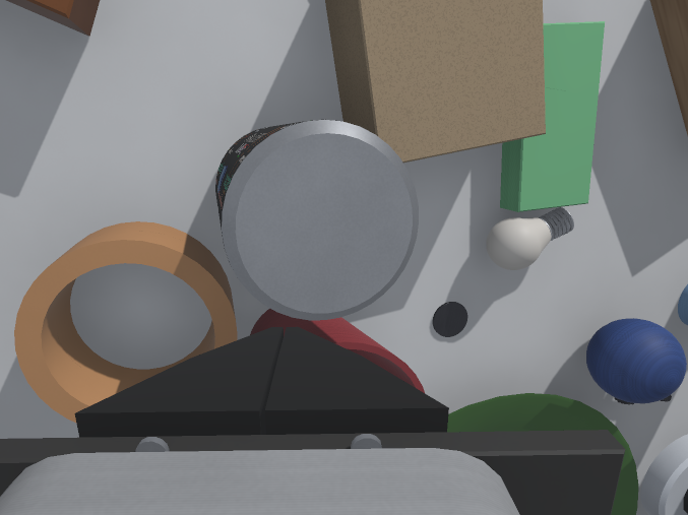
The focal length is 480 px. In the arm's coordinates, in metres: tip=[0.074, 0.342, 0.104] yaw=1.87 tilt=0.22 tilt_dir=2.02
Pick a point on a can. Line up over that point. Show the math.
Can: pixel (316, 216)
Going straight down, the gripper lands at: (246, 242)
Offset right in the picture ≈ 0.014 m
Offset up in the picture ≈ 0.033 m
Picture right, in the arm's axes = (cos(yaw), sin(yaw)) = (cos(1.87), sin(1.87)) = (-0.295, 0.956)
Picture up, in the arm's axes = (-sin(yaw), cos(yaw)) = (-0.956, -0.295)
Move = offset right × picture right + offset up × picture up = 0.014 × (-0.295, 0.956) + 0.033 × (-0.956, -0.295) = (-0.036, 0.004) m
Target = tip + move = (0.074, 0.342) + (-0.036, 0.004) = (0.038, 0.346) m
Length of the move = √((-0.036)² + 0.004²) = 0.036 m
Already lined up (within 0.02 m)? 0.036 ≥ 0.02, so no
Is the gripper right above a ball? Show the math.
Ball: pixel (636, 361)
Going straight down, the gripper lands at: (246, 242)
Offset right in the picture ≈ 0.235 m
Offset up in the picture ≈ -0.081 m
Picture right, in the arm's axes = (cos(yaw), sin(yaw)) = (cos(1.87), sin(1.87)) = (-0.295, 0.956)
Picture up, in the arm's axes = (-sin(yaw), cos(yaw)) = (-0.956, -0.295)
Move = offset right × picture right + offset up × picture up = 0.235 × (-0.295, 0.956) + (-0.081) × (-0.956, -0.295) = (0.008, 0.249) m
Target = tip + move = (0.074, 0.342) + (0.008, 0.249) = (0.082, 0.591) m
Length of the move = √(0.008² + 0.249²) = 0.249 m
Lined up (within 0.02 m)? 0.249 ≥ 0.02, so no
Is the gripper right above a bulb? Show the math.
Bulb: pixel (525, 238)
Going straight down, the gripper lands at: (246, 242)
Offset right in the picture ≈ 0.159 m
Offset up in the picture ≈ -0.001 m
Picture right, in the arm's axes = (cos(yaw), sin(yaw)) = (cos(1.87), sin(1.87)) = (-0.295, 0.956)
Picture up, in the arm's axes = (-sin(yaw), cos(yaw)) = (-0.956, -0.295)
Move = offset right × picture right + offset up × picture up = 0.159 × (-0.295, 0.956) + (-0.001) × (-0.956, -0.295) = (-0.046, 0.152) m
Target = tip + move = (0.074, 0.342) + (-0.046, 0.152) = (0.028, 0.494) m
Length of the move = √((-0.046)² + 0.152²) = 0.159 m
Lined up (within 0.02 m)? 0.159 ≥ 0.02, so no
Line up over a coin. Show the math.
Coin: pixel (449, 319)
Going straight down, the gripper lands at: (246, 242)
Offset right in the picture ≈ 0.129 m
Offset up in the picture ≈ -0.060 m
Picture right, in the arm's axes = (cos(yaw), sin(yaw)) = (cos(1.87), sin(1.87)) = (-0.295, 0.956)
Picture up, in the arm's axes = (-sin(yaw), cos(yaw)) = (-0.956, -0.295)
Move = offset right × picture right + offset up × picture up = 0.129 × (-0.295, 0.956) + (-0.060) × (-0.956, -0.295) = (0.019, 0.141) m
Target = tip + move = (0.074, 0.342) + (0.019, 0.141) = (0.093, 0.483) m
Length of the move = √(0.019² + 0.141²) = 0.142 m
Already lined up (within 0.02 m)? 0.142 ≥ 0.02, so no
